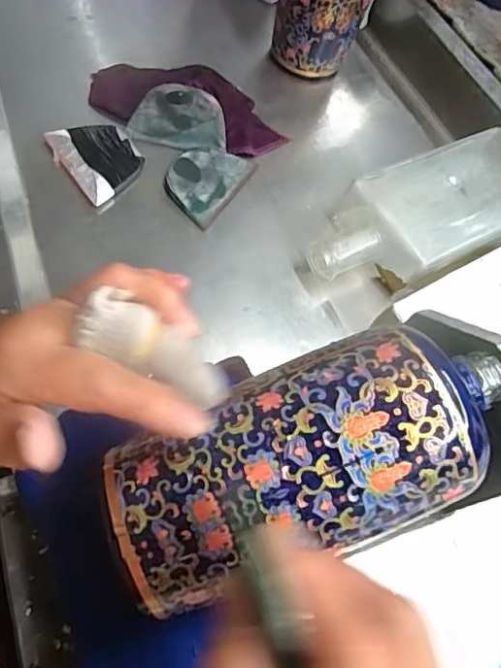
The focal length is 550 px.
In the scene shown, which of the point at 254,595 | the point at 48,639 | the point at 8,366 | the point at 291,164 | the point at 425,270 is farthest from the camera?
the point at 291,164

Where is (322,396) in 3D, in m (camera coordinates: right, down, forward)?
(0.030, 0.025, 0.244)

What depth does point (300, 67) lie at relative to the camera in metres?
0.517

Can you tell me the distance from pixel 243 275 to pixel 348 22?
26.3 cm

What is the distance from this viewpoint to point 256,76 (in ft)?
1.742

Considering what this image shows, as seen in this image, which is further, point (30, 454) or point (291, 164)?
point (291, 164)

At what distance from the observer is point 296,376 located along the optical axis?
256mm

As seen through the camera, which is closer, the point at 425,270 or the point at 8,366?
the point at 8,366

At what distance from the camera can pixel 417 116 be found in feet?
1.788

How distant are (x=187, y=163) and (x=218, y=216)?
5.5 cm

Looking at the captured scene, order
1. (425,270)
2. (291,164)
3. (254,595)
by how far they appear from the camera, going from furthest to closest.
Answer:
(291,164)
(425,270)
(254,595)

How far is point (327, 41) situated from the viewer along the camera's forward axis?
489mm

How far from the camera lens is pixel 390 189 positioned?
41.7 cm

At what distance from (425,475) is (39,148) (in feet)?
1.272

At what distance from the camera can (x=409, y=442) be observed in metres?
0.236

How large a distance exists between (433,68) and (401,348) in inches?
22.19

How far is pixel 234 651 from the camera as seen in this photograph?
17.6 centimetres

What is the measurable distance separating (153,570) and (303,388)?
94mm

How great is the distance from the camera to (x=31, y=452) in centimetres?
19.3

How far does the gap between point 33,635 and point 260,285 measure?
9.85 inches

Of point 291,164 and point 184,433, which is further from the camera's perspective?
point 291,164

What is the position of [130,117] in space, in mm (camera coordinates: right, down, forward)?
(-105, -189, 451)

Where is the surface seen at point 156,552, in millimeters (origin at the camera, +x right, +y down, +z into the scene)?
(-38, 85, 233)
